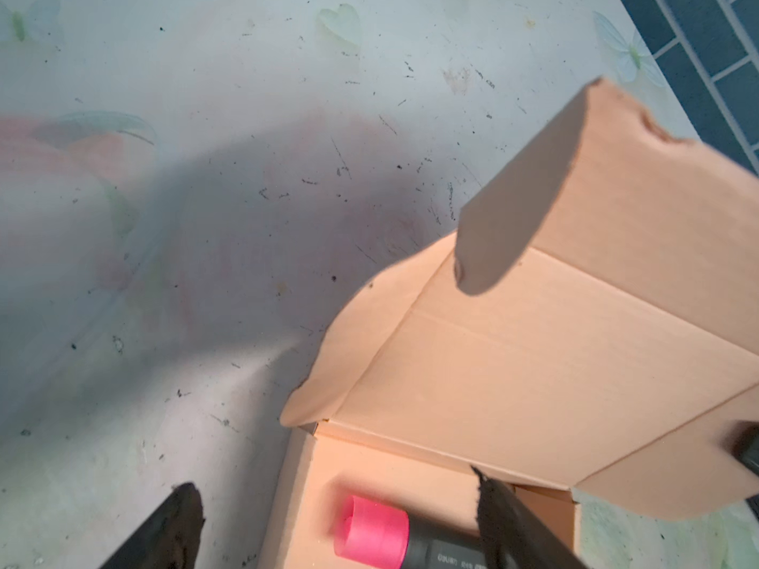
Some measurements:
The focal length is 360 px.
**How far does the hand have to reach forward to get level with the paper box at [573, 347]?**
4.0 centimeters

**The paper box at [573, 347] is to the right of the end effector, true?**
yes

